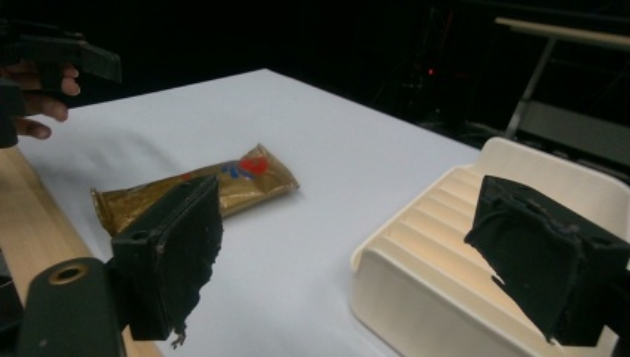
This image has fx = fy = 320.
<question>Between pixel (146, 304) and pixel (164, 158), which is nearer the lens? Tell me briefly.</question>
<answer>Pixel (146, 304).</answer>
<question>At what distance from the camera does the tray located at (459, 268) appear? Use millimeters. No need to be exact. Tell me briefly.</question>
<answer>Somewhere near 231 millimeters.</answer>
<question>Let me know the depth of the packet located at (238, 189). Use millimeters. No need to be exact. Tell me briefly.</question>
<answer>Roughly 341 millimeters from the viewpoint.</answer>
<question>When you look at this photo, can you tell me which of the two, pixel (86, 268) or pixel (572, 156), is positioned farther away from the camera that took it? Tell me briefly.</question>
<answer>Pixel (572, 156), by depth.</answer>
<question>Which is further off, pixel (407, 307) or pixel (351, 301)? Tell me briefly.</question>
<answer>Pixel (351, 301).</answer>
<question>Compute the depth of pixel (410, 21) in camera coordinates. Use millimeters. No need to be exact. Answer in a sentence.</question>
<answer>Pixel (410, 21) sits about 1534 millimeters away.</answer>
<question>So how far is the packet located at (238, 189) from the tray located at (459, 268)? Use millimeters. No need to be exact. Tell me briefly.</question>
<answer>Looks like 221 millimeters.</answer>
